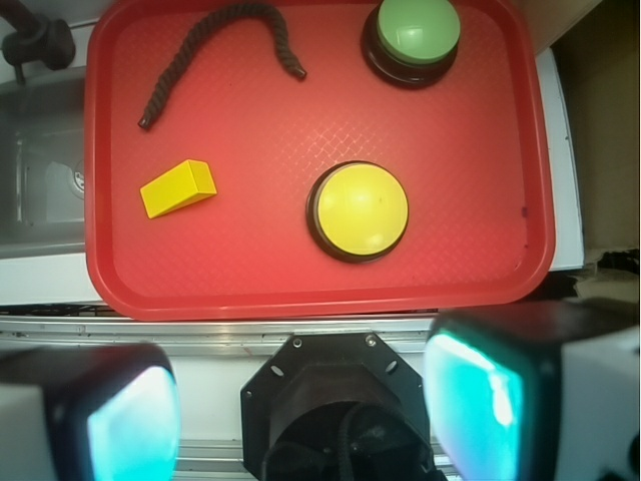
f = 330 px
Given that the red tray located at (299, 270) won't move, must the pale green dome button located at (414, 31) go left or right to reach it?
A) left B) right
A)
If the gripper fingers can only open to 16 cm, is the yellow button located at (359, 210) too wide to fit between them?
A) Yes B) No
B)
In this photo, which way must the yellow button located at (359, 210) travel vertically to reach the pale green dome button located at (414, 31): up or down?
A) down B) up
B)
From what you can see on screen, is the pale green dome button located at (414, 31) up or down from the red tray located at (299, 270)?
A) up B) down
A)
